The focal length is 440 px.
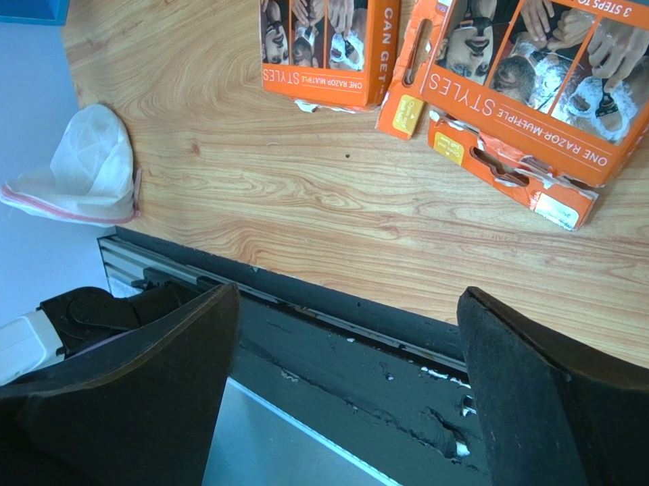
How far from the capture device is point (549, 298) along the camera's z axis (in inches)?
8.95

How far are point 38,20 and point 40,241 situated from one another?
334 millimetres

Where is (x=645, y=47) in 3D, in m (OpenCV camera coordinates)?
(0.117, -0.071, 0.150)

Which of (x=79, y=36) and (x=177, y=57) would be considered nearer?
(x=177, y=57)

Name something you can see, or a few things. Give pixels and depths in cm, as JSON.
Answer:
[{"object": "orange razor box", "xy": [560, 71], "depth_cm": 17.2}]

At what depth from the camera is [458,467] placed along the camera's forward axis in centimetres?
30.0

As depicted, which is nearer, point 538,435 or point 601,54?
point 538,435

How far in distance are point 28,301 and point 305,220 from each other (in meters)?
0.614

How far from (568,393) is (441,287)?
210 millimetres

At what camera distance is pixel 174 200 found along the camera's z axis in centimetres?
52.9

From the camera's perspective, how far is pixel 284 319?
0.420 metres

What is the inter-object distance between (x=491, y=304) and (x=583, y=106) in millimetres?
107

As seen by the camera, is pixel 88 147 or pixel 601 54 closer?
pixel 601 54

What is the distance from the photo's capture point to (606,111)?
0.164m

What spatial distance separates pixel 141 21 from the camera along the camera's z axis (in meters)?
0.472

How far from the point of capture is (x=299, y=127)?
0.334 m

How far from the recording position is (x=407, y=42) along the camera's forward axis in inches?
9.36

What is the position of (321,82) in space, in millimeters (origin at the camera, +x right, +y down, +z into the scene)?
(-2, -101, 272)
